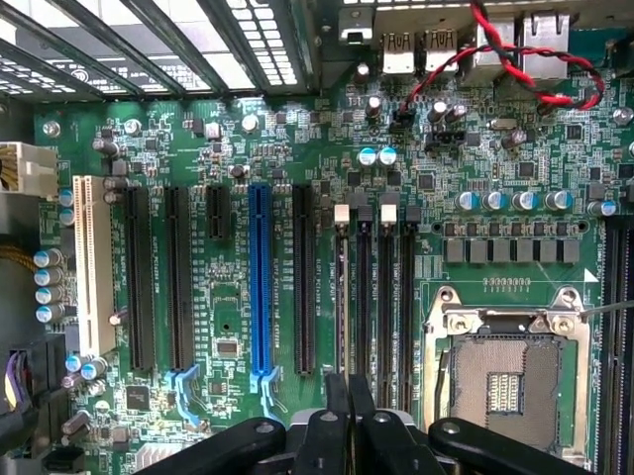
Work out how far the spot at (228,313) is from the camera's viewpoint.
19.2 cm

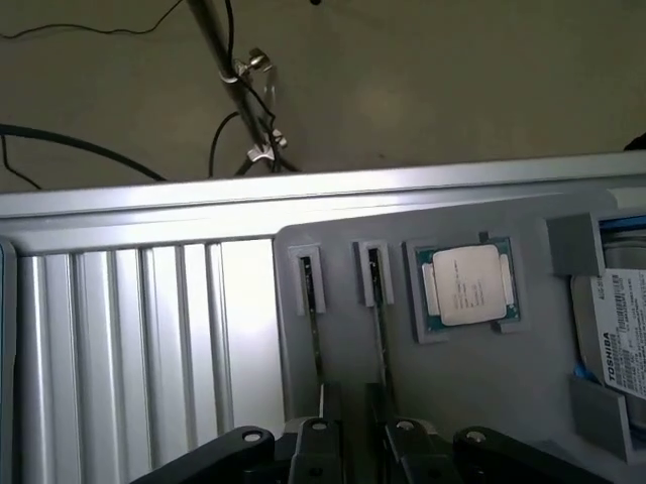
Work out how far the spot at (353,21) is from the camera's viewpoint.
114.4 cm

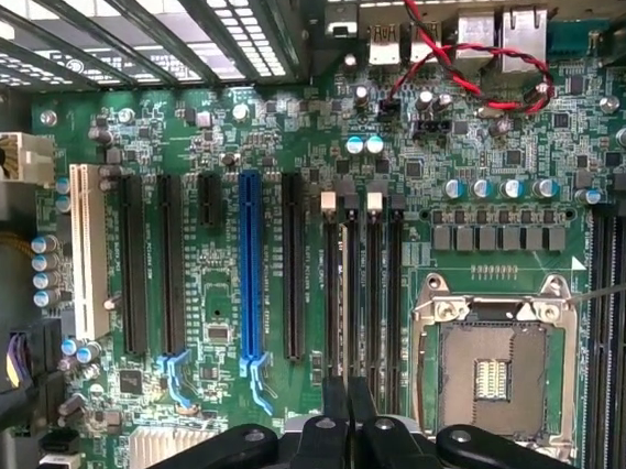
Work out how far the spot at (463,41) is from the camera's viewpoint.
17.0 cm

